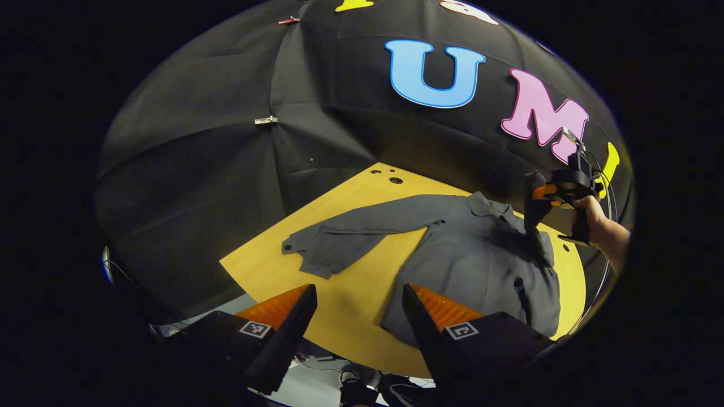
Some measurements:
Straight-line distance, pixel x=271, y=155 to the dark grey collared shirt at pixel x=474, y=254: 80 centimeters.
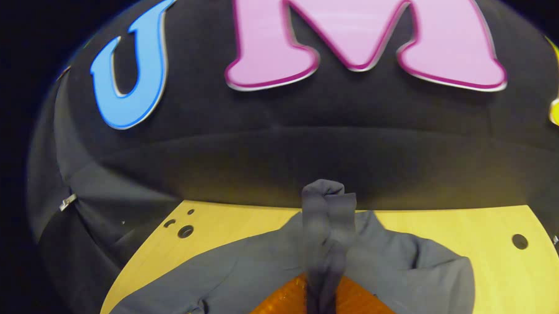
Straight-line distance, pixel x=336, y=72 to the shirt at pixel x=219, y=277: 43 centimeters.
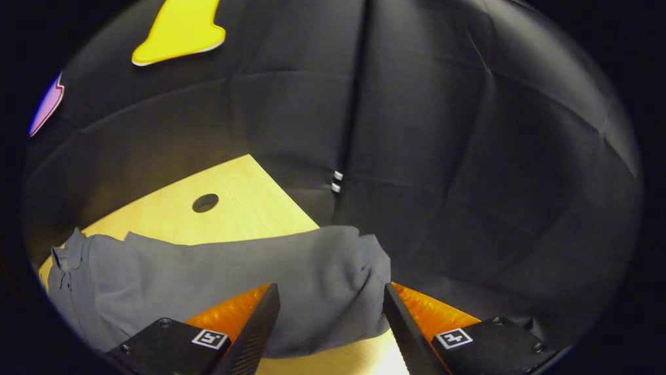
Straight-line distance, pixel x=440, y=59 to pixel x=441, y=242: 55 centimeters.
